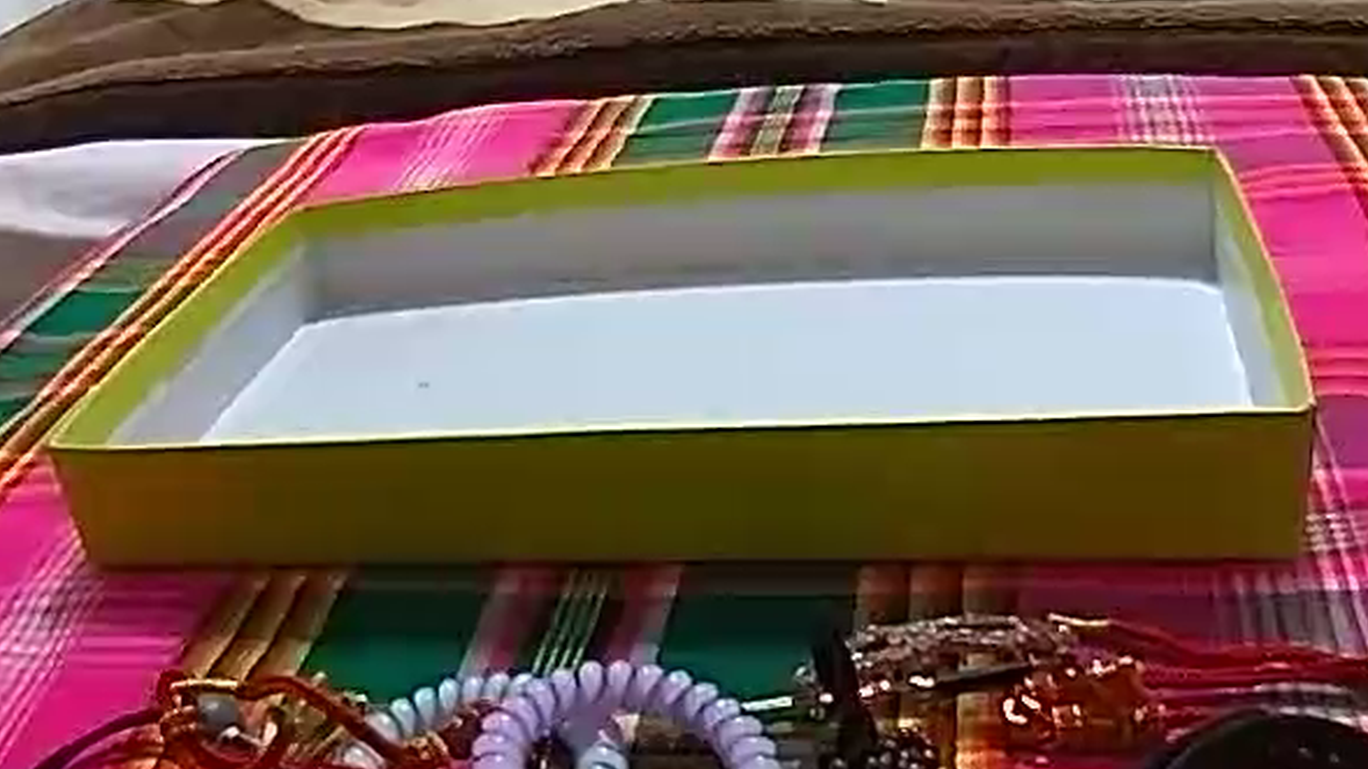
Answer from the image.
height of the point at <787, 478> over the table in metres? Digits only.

0.020

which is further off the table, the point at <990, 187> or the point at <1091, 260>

point at <990, 187>

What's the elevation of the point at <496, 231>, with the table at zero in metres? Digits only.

0.017

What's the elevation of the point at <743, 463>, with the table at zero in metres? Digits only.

0.024

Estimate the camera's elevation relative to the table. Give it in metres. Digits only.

0.166

